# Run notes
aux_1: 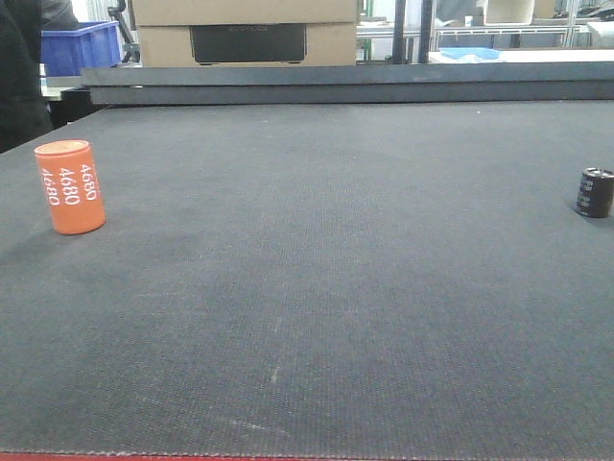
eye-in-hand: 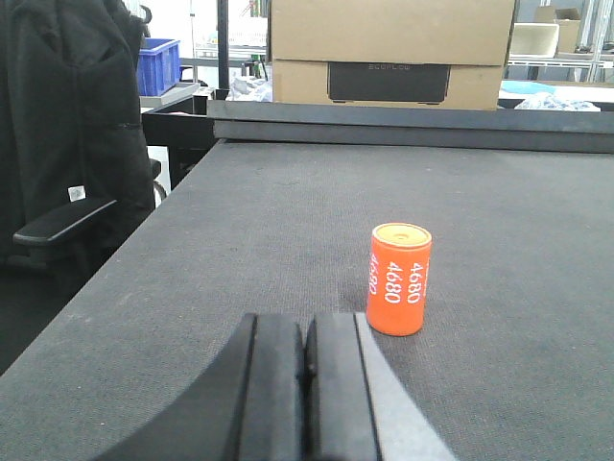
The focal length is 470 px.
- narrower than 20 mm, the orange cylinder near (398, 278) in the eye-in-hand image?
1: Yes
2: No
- 2
